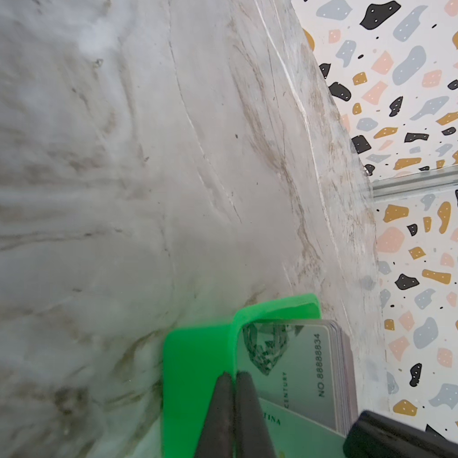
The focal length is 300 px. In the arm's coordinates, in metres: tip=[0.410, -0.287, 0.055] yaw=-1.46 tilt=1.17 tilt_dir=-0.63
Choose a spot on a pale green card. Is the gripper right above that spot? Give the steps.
Pale green card: pixel (300, 437)
Spot straight below the gripper: (189, 383)
Gap right in the picture ~ 0.040 m
Gap up in the picture ~ -0.023 m
Picture right, in the arm's axes = (cos(yaw), sin(yaw)) = (cos(-1.46), sin(-1.46)) = (0.111, -0.994)
Picture up, in the arm's axes = (-sin(yaw), cos(yaw)) = (0.994, 0.111)
Move = gap right * picture right + gap up * picture up = 0.040 * (0.111, -0.994) + (-0.023) * (0.994, 0.111) = (-0.018, -0.042) m
Goal = tip + move = (0.410, -0.287) + (-0.018, -0.042) = (0.392, -0.329) m
Distance to move = sqrt((-0.018)**2 + (-0.042)**2) = 0.046 m
Lined up (within 0.02 m)? 0.046 >= 0.02, so no
